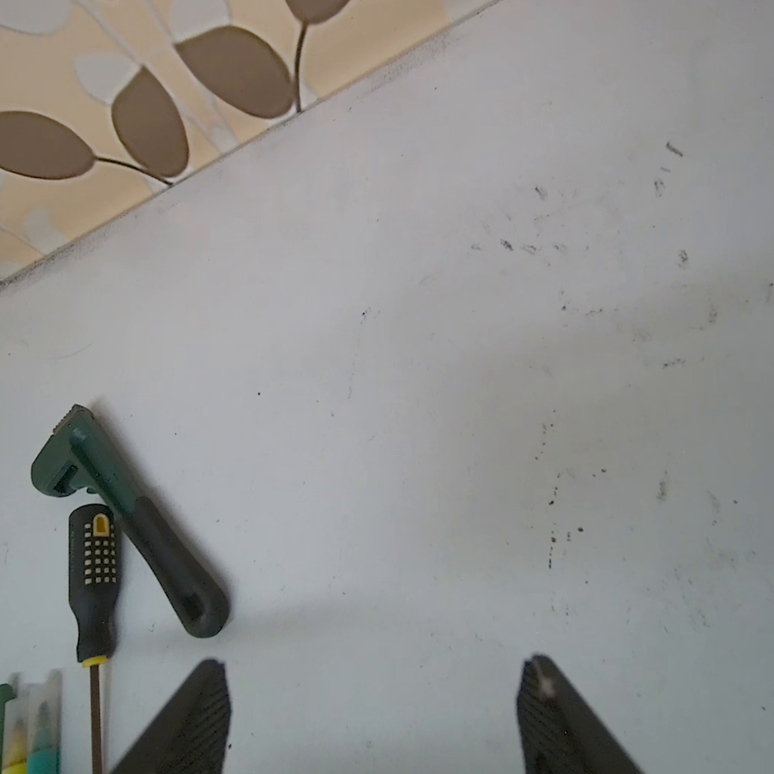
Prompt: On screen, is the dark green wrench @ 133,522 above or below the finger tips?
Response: above

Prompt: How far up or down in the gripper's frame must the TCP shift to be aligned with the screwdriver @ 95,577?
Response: 150 millimeters down

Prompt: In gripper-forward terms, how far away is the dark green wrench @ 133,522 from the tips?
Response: 198 millimeters

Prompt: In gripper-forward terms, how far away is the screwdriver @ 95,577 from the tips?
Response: 176 millimeters

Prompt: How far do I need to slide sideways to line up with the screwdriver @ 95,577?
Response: 171 millimeters left

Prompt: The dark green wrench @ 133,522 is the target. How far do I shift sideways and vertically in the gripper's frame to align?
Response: 152 millimeters left, 128 millimeters down

